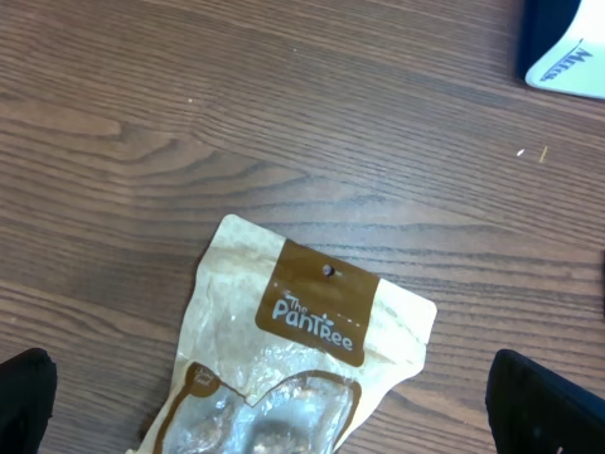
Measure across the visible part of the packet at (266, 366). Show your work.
Actual size: about 13.8 cm
Edge pixels: (180, 334), (375, 408)
Size in pixels = sqrt((375 - 180)^2 + (408 - 334)^2) = 209 px
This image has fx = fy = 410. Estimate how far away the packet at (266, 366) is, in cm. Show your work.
Distance from the camera = focal length * actual size / size in pixels = 410 * 13.8 / 209 = 27.1 cm
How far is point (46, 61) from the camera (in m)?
0.286
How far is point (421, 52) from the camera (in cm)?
29.4
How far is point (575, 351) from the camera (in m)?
0.282
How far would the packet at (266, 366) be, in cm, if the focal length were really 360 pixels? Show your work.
Distance from the camera = focal length * actual size / size in pixels = 360 * 13.8 / 209 = 23.8 cm
